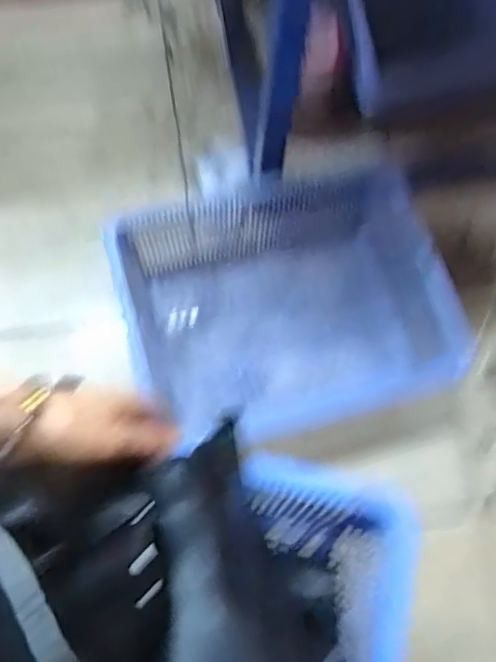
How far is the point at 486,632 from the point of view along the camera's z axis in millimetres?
718

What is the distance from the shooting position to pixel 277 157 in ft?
2.811

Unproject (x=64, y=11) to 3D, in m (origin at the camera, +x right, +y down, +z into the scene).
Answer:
(-0.375, -0.650, 1.079)

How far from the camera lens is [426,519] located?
2.759 feet

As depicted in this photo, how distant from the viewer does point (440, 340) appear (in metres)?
0.930

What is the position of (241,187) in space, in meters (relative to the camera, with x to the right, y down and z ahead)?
(-0.012, -0.241, 0.890)

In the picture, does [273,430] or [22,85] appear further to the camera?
[22,85]

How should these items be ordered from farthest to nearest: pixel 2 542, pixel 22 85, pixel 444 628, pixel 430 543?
pixel 22 85, pixel 430 543, pixel 444 628, pixel 2 542

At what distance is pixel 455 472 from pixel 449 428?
0.077 metres

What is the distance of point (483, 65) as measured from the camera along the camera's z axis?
87.8cm

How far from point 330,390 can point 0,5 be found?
100.0 cm

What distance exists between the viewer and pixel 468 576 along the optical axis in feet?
2.554

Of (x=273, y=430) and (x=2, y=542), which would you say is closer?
(x=2, y=542)

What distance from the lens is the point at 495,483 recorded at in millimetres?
865

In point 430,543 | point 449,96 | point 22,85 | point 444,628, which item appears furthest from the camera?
point 22,85

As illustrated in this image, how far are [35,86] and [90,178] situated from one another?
0.245 meters

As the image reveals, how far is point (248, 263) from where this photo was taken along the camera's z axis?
3.087 feet

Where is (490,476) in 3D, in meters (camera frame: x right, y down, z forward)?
(0.401, 0.240, 0.874)

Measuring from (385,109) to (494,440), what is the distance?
602mm

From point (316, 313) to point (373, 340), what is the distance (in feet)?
0.367

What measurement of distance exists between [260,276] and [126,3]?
0.645 meters

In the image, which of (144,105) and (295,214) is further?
(144,105)

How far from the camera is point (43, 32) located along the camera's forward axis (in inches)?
42.40
